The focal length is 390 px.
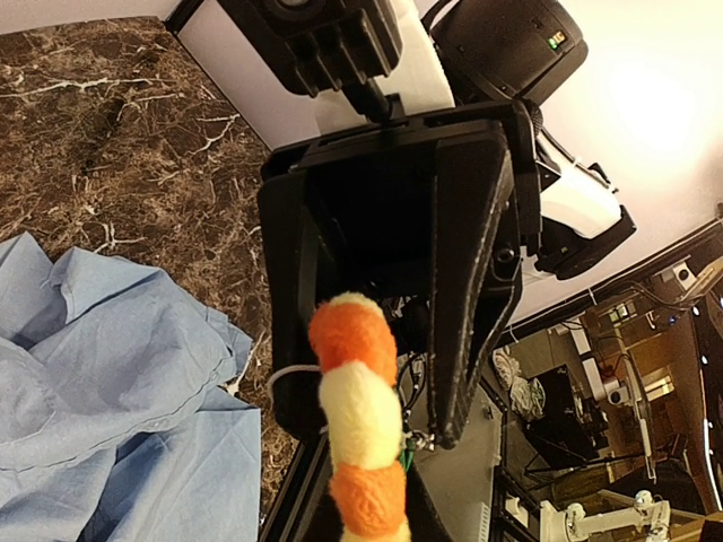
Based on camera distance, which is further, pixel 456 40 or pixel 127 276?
pixel 127 276

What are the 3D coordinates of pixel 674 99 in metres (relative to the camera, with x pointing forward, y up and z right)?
(0.493, 0.308, 0.582)

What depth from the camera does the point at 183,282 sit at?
435 millimetres

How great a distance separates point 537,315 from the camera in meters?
0.82

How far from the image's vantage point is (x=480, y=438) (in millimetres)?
828

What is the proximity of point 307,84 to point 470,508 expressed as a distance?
2.689 feet

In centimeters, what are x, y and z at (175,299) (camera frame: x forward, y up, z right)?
(31.2, -2.7, -15.7)

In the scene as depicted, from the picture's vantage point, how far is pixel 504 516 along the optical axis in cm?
71.9

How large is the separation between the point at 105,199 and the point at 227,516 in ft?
1.24

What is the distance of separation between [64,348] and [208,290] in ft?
0.75

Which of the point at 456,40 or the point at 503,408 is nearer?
the point at 456,40

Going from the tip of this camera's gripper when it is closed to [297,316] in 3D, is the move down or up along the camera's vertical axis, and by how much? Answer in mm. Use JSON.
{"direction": "up", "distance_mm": 41}

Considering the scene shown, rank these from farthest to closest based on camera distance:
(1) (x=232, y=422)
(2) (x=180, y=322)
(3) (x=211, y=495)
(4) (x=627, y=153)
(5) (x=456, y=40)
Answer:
1. (4) (x=627, y=153)
2. (1) (x=232, y=422)
3. (3) (x=211, y=495)
4. (2) (x=180, y=322)
5. (5) (x=456, y=40)

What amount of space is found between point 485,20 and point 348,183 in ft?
0.35

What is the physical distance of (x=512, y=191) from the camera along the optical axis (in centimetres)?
10.8

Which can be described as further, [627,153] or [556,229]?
[627,153]

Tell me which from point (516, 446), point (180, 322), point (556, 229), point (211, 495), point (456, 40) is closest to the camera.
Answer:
point (456, 40)

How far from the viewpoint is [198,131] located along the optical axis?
568 mm

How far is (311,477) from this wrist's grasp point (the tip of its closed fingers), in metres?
0.41

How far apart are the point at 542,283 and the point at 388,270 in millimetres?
740

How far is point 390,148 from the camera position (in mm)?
115

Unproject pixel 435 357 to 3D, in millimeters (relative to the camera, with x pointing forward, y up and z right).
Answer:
(90, -21, 19)

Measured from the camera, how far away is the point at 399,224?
13.7cm

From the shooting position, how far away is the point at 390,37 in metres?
0.09

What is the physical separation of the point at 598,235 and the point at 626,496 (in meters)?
2.87

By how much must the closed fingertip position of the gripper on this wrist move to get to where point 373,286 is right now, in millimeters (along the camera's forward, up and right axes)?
(66, 47, 4)

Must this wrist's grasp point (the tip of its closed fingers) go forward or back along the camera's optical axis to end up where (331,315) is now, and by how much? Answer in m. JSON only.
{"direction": "back", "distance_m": 0.025}
